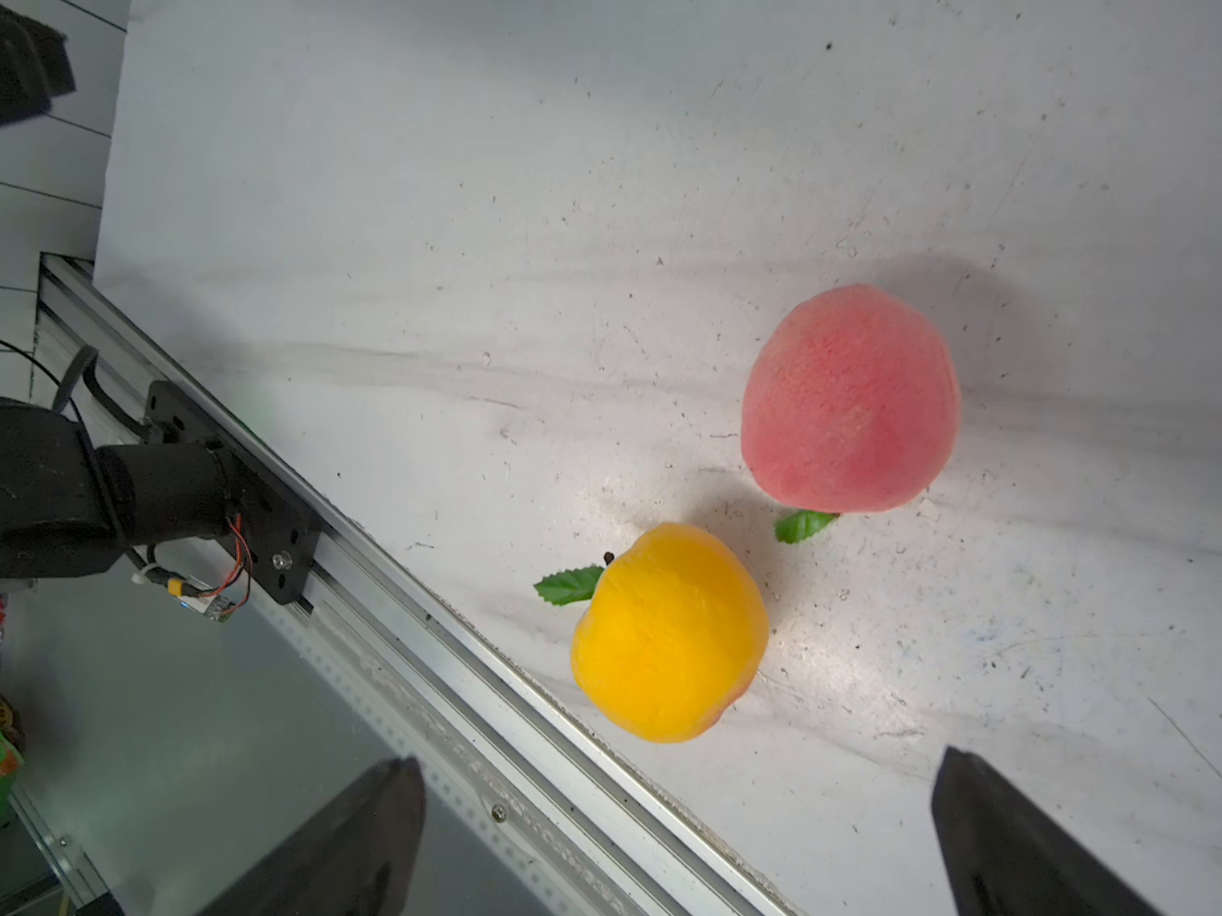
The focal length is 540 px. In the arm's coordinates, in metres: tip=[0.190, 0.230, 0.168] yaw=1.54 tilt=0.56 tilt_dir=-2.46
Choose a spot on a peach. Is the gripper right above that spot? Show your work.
Peach: at (852, 399)
Where the gripper would land: (811, 590)
Gap right in the picture: about 0.021 m
Gap up in the picture: about 0.071 m
Picture right, in the arm's axes = (cos(yaw), sin(yaw)) = (cos(1.54), sin(1.54)) = (0.031, 1.000)
Picture up, in the arm's axes = (-sin(yaw), cos(yaw)) = (-1.000, 0.031)
Move = gap right * picture right + gap up * picture up = 0.021 * (0.031, 1.000) + 0.071 * (-1.000, 0.031) = (-0.070, 0.023) m
New position = tip + move = (0.190, 0.230) + (-0.070, 0.023) = (0.120, 0.253) m
Distance to move = sqrt((-0.070)^2 + 0.023^2) = 0.074 m
Lined up (within 0.02 m)? 0.074 >= 0.02, so no
